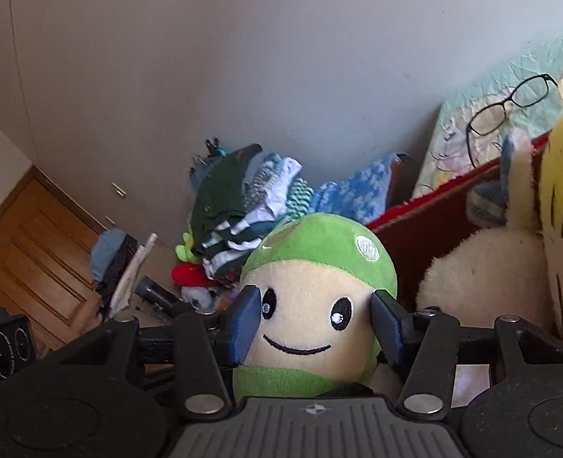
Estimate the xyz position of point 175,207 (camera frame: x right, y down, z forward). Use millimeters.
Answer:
(-442, -85, 1515)

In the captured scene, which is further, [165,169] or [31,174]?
[31,174]

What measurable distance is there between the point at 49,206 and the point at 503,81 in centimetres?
276.2

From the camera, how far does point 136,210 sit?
5.871 ft

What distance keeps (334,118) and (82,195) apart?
76.15 inches

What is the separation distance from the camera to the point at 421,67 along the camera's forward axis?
56.6cm

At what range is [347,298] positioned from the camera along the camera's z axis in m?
0.132

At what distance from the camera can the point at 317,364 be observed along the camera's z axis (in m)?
0.126

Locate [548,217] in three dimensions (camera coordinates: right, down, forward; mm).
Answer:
(95, -3, 110)

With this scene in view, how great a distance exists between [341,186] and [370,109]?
170 millimetres

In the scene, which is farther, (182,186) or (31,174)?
(31,174)

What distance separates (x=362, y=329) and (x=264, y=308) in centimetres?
3.7

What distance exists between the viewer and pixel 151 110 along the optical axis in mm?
1043

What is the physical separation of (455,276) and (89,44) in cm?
115.4

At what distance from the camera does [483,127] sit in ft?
1.410

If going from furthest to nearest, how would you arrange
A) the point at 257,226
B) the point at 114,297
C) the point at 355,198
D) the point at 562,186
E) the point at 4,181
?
1. the point at 4,181
2. the point at 114,297
3. the point at 257,226
4. the point at 355,198
5. the point at 562,186

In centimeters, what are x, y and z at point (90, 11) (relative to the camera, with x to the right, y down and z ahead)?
(-54.3, -57.5, 80.0)

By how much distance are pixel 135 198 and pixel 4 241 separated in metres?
1.435

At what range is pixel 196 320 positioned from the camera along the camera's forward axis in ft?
0.313

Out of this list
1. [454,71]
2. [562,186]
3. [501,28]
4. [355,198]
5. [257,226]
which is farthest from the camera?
[257,226]

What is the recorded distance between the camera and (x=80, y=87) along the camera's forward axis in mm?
1128

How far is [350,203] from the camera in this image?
66.9cm

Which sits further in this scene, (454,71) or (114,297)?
(114,297)
